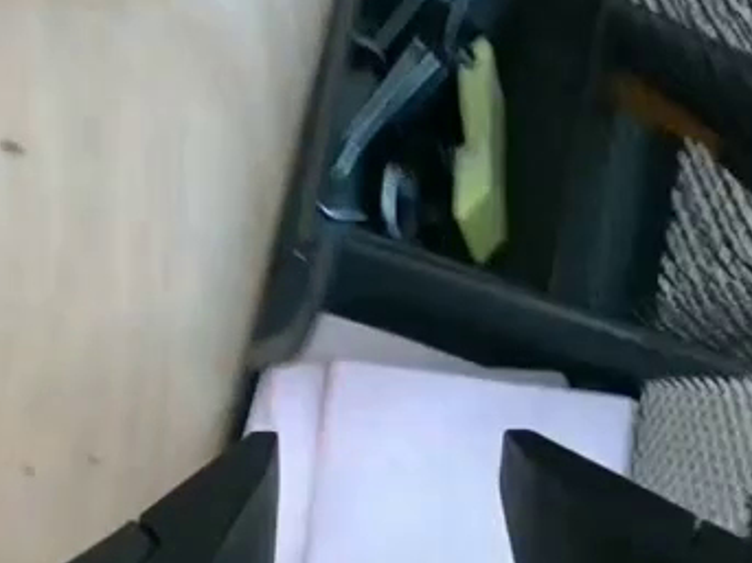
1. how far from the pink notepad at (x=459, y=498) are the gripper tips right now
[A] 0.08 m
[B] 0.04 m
A
